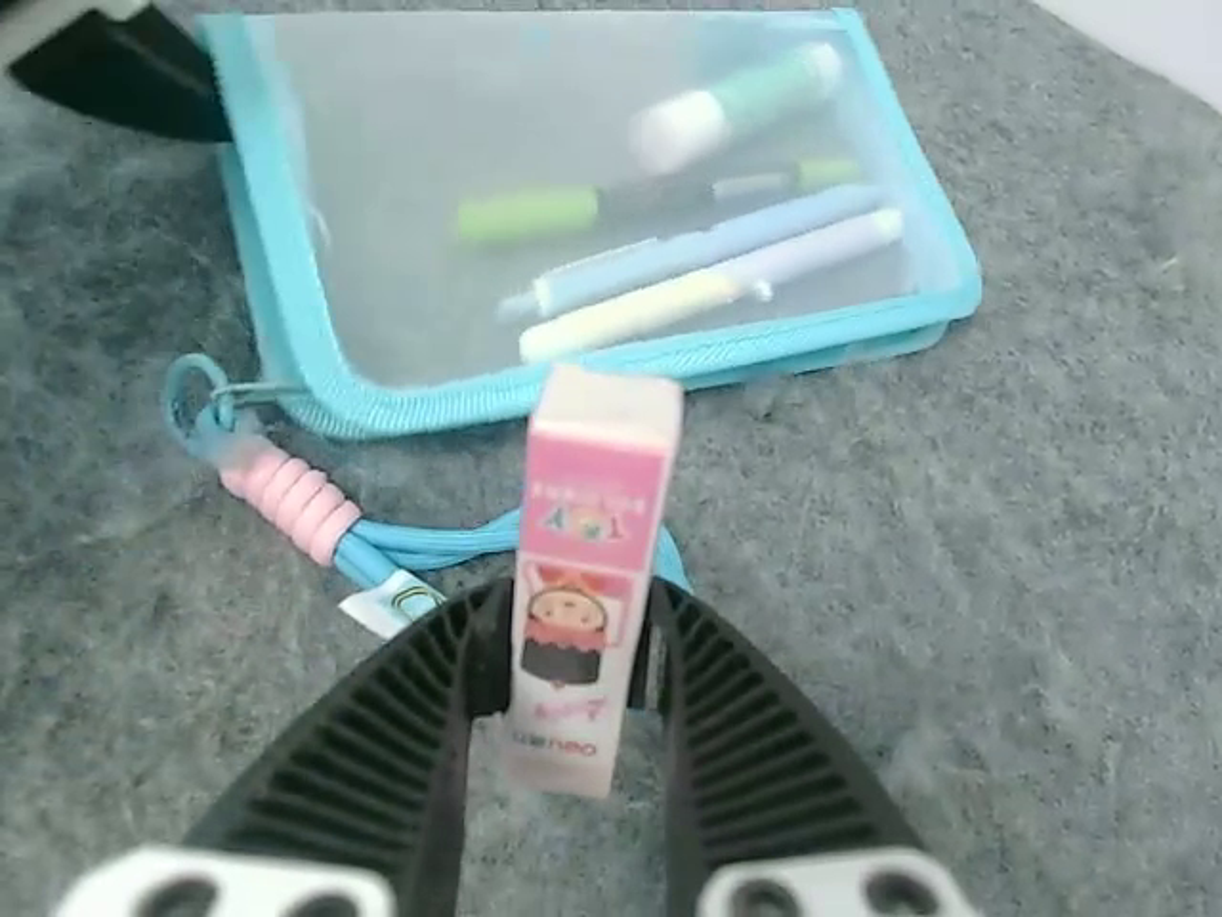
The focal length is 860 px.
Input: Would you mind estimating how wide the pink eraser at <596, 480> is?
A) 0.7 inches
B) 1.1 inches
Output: A) 0.7 inches
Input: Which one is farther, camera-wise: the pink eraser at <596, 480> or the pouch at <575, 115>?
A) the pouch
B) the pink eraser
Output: A) the pouch
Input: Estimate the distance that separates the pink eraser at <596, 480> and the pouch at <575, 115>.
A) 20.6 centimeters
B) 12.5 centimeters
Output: A) 20.6 centimeters
